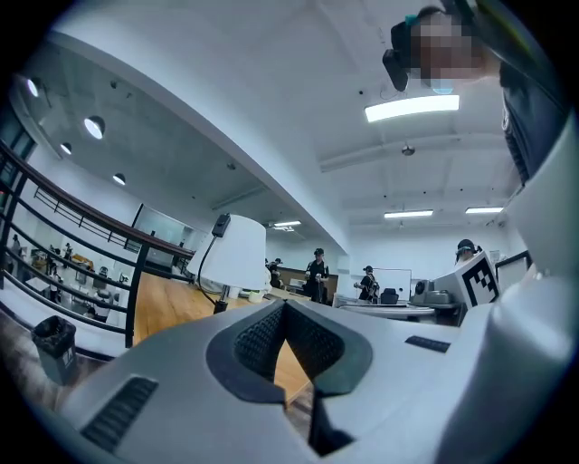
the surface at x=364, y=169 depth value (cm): 232.8
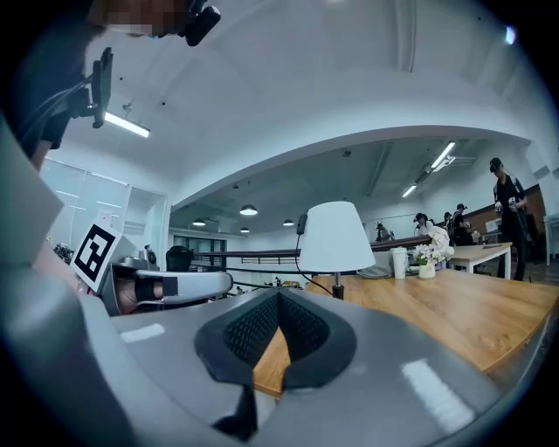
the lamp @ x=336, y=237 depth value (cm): 29.1
